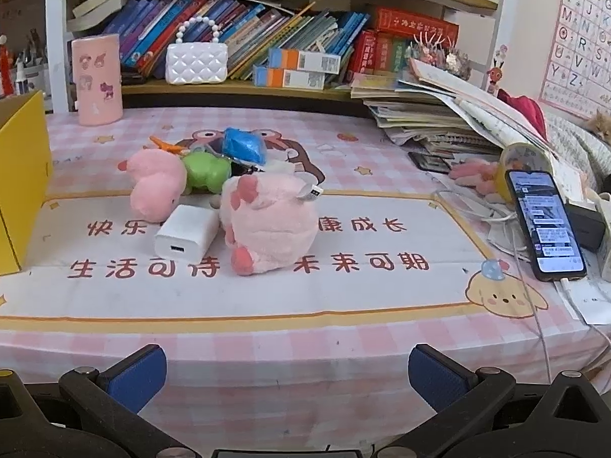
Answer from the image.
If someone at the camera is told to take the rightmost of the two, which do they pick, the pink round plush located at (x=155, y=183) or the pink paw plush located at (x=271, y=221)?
The pink paw plush.
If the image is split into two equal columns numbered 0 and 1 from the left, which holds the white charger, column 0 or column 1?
Column 0.
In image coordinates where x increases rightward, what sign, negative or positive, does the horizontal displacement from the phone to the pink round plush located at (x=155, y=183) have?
Negative.
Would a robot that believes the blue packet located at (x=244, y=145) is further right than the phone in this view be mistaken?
Yes.
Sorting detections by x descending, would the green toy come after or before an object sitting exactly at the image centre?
After.
